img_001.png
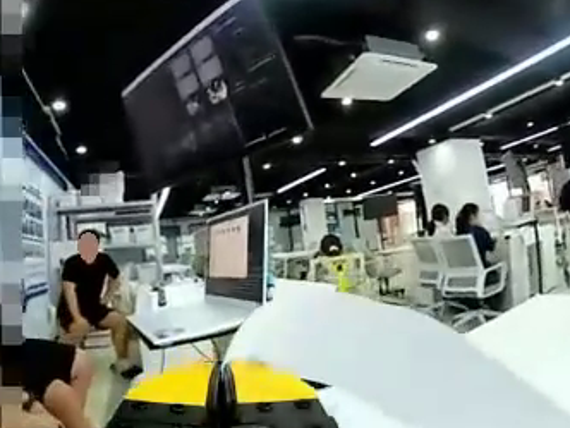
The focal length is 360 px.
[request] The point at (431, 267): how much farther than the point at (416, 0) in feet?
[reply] 3.6 feet farther.
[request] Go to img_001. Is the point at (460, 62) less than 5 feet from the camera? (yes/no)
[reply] no
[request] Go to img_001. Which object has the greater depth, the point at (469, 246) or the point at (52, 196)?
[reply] Farther: the point at (52, 196)
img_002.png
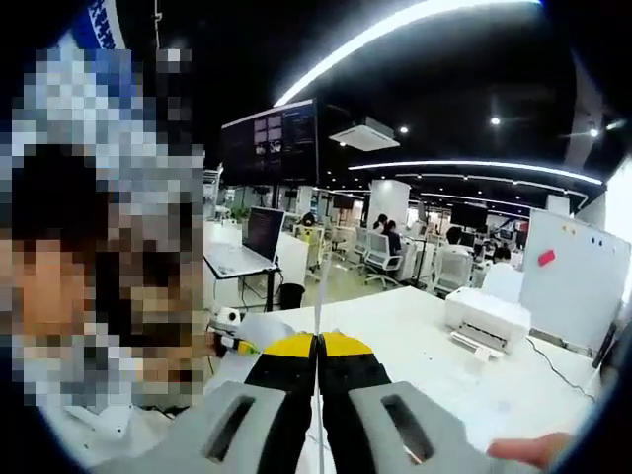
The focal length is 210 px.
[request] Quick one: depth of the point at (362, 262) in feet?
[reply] Maybe 13.3 feet.
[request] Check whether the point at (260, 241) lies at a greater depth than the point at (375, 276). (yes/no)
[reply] no
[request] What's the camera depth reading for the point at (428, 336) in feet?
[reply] Estimated at 2.2 feet.
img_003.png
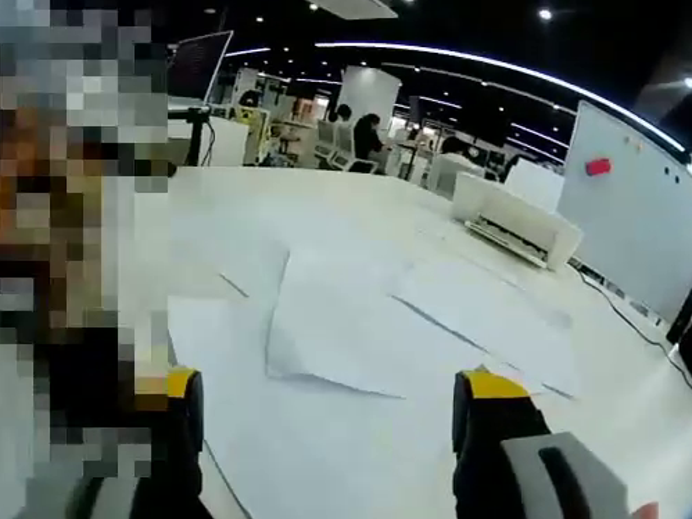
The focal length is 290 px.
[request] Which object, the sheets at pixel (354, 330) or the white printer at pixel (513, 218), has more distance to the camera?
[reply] The white printer, I'd say.
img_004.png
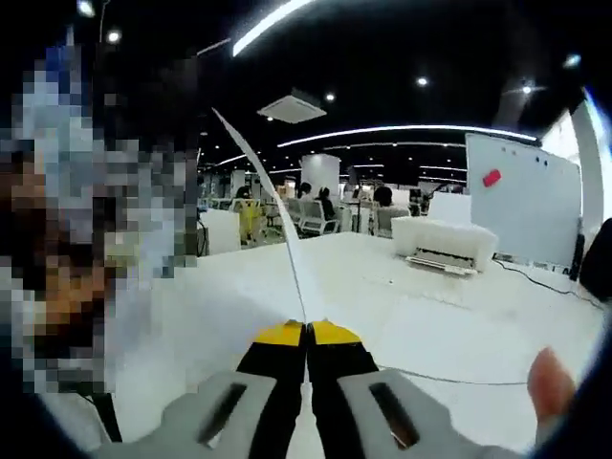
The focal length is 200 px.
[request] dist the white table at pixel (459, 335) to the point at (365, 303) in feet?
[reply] About 0.7 feet, straight-line.
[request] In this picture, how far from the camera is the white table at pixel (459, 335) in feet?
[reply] That's 0.8 feet.
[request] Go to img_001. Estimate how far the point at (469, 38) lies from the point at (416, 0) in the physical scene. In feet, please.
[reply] Close to 3.2 feet.
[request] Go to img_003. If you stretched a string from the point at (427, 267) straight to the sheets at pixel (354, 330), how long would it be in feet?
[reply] They're about 0.7 feet apart.
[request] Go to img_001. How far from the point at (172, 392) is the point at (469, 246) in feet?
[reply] 10.6 feet or so.
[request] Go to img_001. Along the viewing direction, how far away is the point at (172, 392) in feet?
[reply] Maybe 0.3 feet.
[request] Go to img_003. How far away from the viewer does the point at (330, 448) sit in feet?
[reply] Approximately 0.5 feet.
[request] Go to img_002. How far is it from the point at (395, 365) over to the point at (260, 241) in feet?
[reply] I'd say 2.6 feet.
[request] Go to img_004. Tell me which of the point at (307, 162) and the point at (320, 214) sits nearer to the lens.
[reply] The point at (320, 214) is nearer.
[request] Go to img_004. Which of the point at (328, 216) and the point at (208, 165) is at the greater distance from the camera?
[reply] The more distant is the point at (208, 165).
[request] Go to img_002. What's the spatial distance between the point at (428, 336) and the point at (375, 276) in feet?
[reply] It's about 9.5 feet.
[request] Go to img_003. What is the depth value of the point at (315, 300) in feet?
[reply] It's 1.0 feet away.
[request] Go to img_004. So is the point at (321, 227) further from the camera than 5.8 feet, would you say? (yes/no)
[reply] yes
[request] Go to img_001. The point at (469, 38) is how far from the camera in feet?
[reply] 10.2 feet from the camera.
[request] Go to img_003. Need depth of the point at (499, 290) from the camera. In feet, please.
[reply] I'd estimate 1.5 feet.
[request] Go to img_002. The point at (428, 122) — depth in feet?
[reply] Depth: 8.4 feet.
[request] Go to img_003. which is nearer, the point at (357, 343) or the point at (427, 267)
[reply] The point at (357, 343) is closer to the camera.
